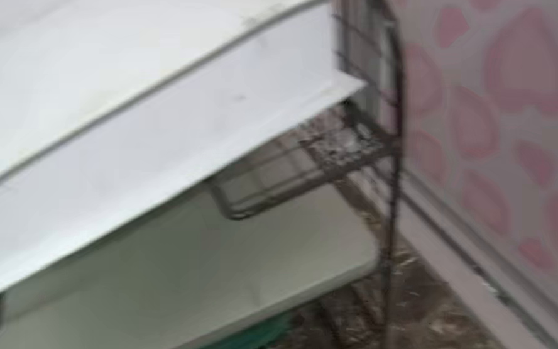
Between the spot at (116, 37) and the thick white book seen at (111, 83), the object deeper in the scene is the spot at (116, 37).
Relative to the camera, the spot at (269, 265) sits at a depth of 19.4 cm.
The spot at (421, 249) is at a depth of 39.7 cm.
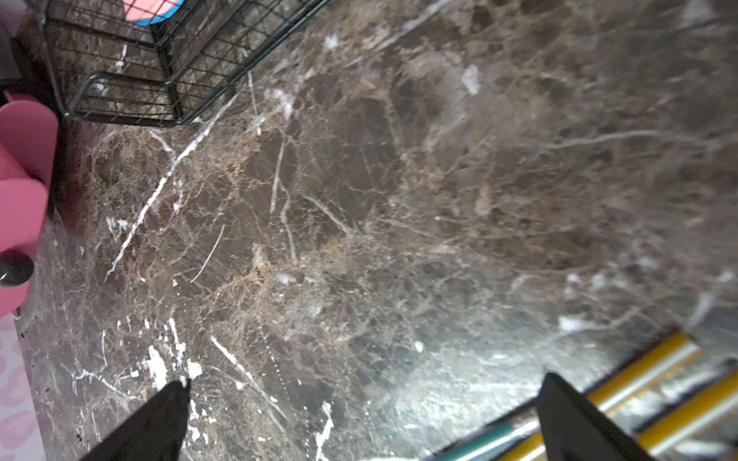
Between the spot at (250, 428) and the teal pencil seen at (452, 456), the object deeper in the scene is the spot at (250, 428).
Relative to the camera, the spot at (114, 453) sits at a depth of 6.3 cm.
The spot at (79, 340) is at a depth of 39.7 cm.
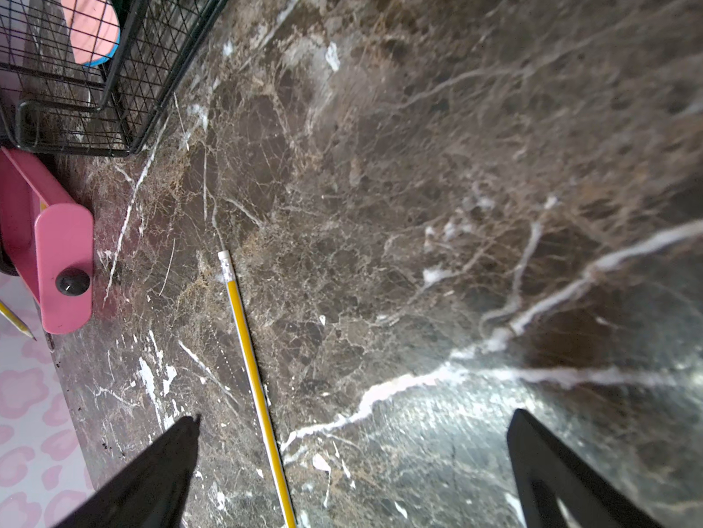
Between the spot at (639, 187) and the marble floor seen at (324, 343), the object deeper in the scene is the marble floor seen at (324, 343).
Relative to the camera, the spot at (454, 385) sits at a depth of 13.0 cm.
The spot at (655, 309) is at a depth of 9.3 cm.
